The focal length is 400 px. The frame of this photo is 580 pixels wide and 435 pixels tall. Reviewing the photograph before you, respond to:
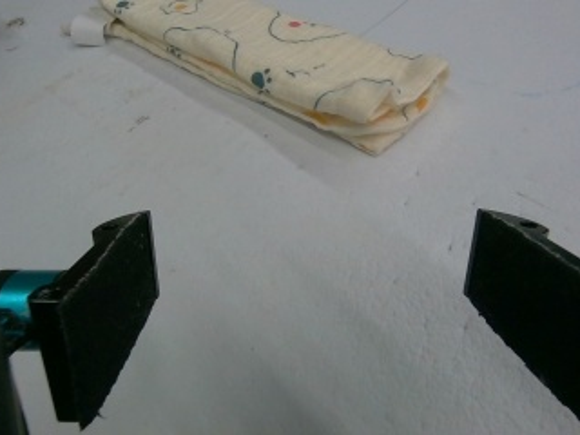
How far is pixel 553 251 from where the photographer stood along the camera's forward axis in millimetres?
78

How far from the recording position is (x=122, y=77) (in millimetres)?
273

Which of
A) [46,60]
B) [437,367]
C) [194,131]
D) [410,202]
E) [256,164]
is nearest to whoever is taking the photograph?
[437,367]

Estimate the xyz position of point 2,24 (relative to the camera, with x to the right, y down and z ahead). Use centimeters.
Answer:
(-27.5, -18.5, 35.9)

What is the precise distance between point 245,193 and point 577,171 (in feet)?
0.491

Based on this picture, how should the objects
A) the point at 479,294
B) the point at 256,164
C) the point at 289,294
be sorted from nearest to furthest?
the point at 479,294 → the point at 289,294 → the point at 256,164

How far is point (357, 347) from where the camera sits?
0.467ft

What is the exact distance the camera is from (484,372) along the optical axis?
13.3 centimetres

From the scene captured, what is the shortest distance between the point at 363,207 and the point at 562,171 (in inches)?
3.53

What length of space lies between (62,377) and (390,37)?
10.58 inches

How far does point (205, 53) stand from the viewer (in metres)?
0.237

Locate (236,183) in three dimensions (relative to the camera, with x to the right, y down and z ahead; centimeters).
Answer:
(-2.7, -1.7, 19.7)

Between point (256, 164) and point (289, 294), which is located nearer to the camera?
point (289, 294)

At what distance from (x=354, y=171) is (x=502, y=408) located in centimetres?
11.3

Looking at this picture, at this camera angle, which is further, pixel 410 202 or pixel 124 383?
pixel 410 202

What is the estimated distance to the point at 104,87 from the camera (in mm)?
267

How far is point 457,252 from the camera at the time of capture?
16.1 centimetres

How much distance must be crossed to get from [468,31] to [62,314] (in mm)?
281

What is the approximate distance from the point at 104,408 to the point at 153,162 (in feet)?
0.413

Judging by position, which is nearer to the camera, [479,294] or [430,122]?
[479,294]

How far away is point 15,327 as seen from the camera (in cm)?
6.5

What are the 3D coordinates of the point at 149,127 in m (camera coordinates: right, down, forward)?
(-0.085, -0.054, 0.234)

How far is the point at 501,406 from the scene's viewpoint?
12.7cm
